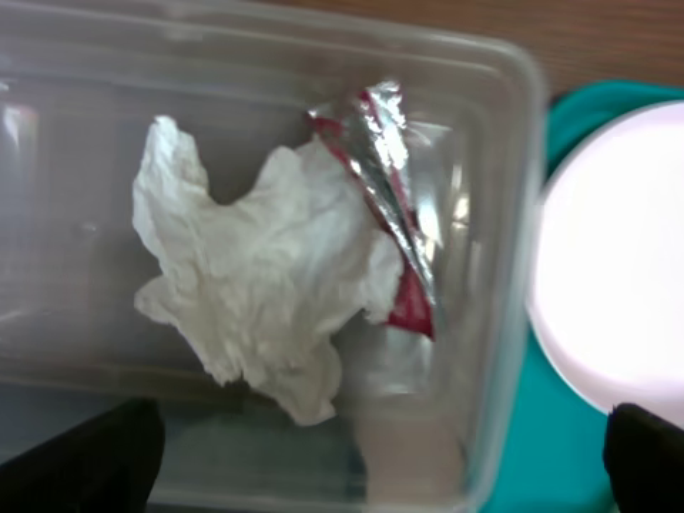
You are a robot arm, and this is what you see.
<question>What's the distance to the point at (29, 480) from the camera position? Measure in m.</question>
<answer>about 0.065 metres</answer>
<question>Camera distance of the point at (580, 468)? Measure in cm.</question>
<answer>about 27.7 centimetres</answer>
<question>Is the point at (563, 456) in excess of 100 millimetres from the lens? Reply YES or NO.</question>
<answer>YES</answer>
